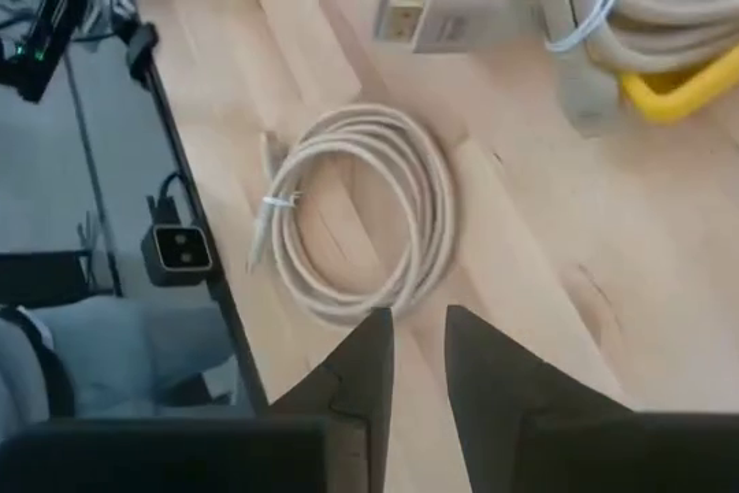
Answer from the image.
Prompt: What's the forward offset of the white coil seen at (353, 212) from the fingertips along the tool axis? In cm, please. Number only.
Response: 19.6

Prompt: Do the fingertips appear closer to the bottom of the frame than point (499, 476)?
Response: no

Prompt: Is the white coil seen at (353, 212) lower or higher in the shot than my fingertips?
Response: higher

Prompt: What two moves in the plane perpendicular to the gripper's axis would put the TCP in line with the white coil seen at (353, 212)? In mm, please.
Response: 28 left, 27 down

